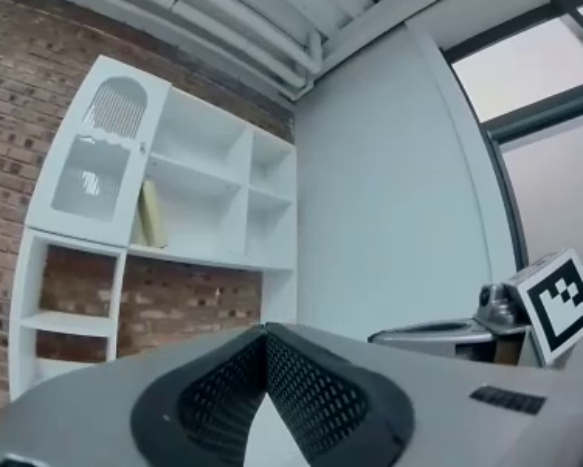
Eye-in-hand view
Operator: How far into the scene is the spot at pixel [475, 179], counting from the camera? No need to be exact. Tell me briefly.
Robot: About 846 mm.
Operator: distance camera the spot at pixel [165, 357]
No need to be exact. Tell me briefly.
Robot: Close to 78 mm.
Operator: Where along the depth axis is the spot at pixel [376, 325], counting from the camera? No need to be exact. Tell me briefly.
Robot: 1094 mm, roughly.
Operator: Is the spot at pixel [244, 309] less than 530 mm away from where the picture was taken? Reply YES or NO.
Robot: NO
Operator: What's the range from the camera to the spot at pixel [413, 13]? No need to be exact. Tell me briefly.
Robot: Somewhere near 1055 mm.
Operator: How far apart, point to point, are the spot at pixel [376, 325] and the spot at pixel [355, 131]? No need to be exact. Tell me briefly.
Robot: Roughly 1099 mm.
